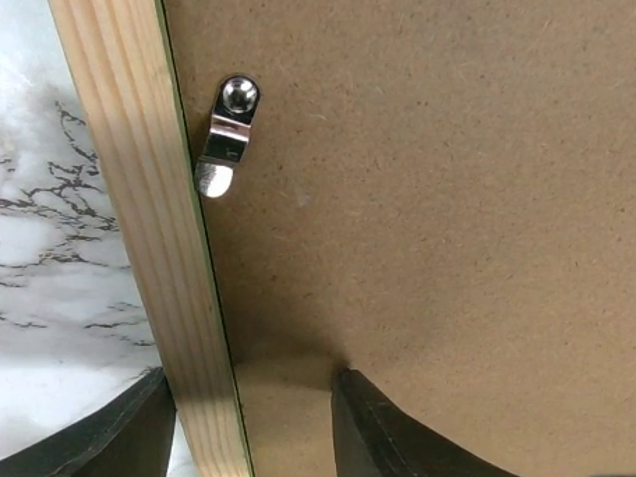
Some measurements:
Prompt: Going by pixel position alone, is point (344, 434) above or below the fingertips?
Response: below

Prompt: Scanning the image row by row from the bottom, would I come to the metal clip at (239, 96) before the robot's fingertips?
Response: no

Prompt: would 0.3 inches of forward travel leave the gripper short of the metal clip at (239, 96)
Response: yes

